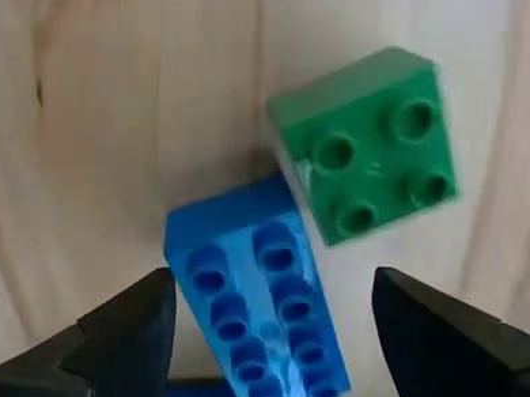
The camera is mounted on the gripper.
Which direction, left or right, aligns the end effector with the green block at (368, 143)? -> Looks like right.
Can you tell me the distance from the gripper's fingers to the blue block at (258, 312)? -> About 7mm.
